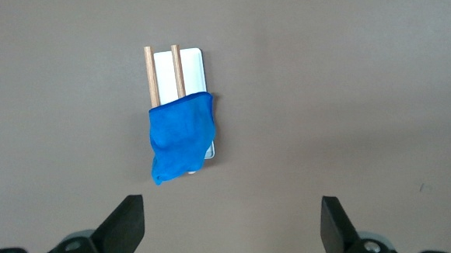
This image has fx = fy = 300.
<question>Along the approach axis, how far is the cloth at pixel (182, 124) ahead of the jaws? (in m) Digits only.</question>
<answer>0.395</answer>
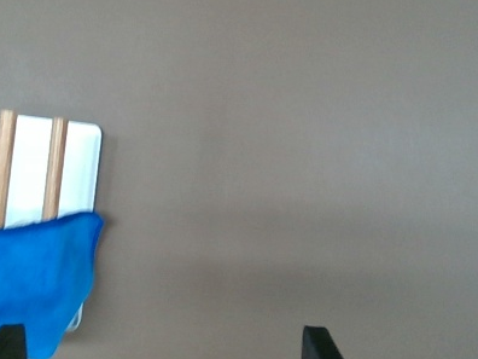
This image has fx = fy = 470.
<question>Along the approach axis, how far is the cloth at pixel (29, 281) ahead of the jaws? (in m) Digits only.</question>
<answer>0.278</answer>
